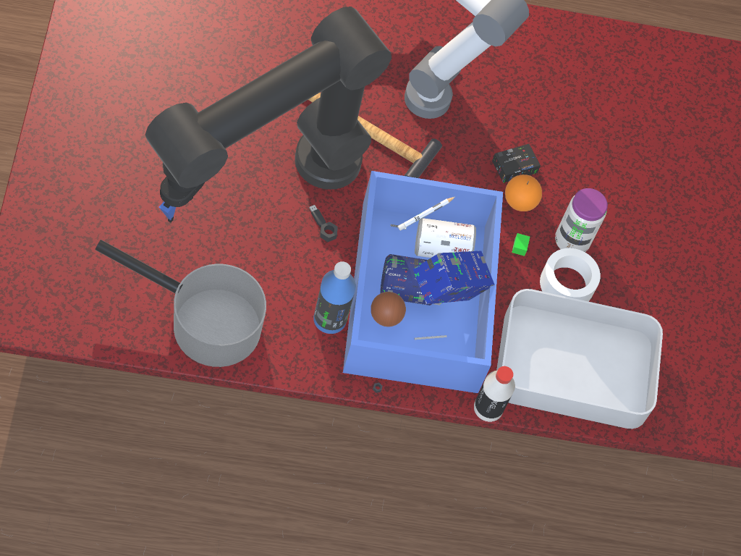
Q: please estimate depth for the bottle at (495, 394)
Use cm.
A: 300cm or so.
Q: Could you estimate how far the surface at (448, 329) is from the camera (cm)?
A: Around 317cm.
Q: Give me the range from the camera to the surface at (360, 342). Use cm.
A: Its depth is about 300cm.
Q: In this picture, how far from the camera is the plug at (317, 216) (cm)?
A: 325cm or so.
Q: What's the camera's distance to the jar at (582, 220) (cm)?
A: Maybe 318cm.
Q: I want to know how far the box at (516, 162) is from the surface at (490, 373). Use cm.
A: Close to 53cm.
Q: What's the depth to the box at (516, 162) (cm)?
A: 335cm.
